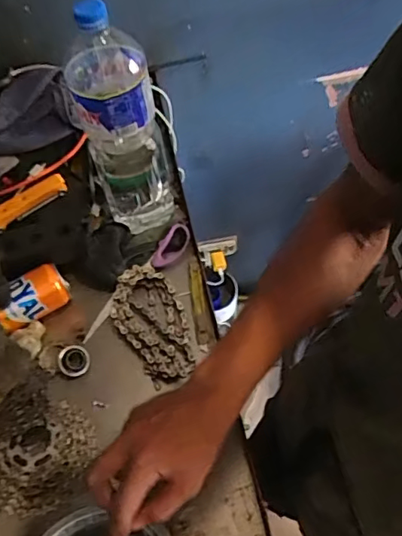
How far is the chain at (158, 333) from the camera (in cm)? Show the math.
Endpoints: (125, 270), (182, 380)
Real size ≈ 15.3 cm
Size in the image = √((182 - 125)² + (380 - 270)²) = 124 px
Focal length ≈ 510 px
Depth = focal length · real size / size in the image = 510 · 15.3 / 124 = 62.9 cm
